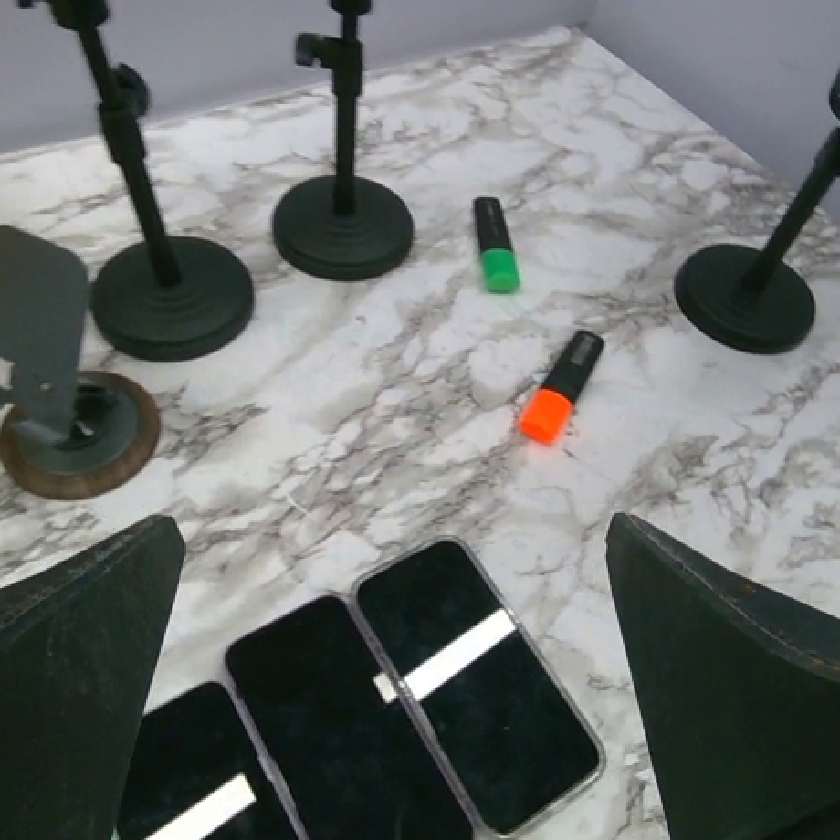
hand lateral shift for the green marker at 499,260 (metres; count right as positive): 0.064
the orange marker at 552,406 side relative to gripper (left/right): right
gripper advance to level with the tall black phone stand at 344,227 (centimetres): 39.7
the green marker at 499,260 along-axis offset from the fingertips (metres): 0.381
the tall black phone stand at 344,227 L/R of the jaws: left
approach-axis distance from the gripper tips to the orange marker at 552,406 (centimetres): 24.2
